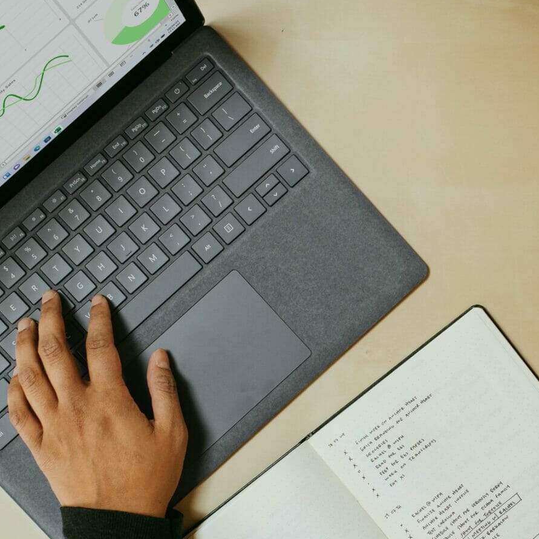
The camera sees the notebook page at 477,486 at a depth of 59.0 cm.
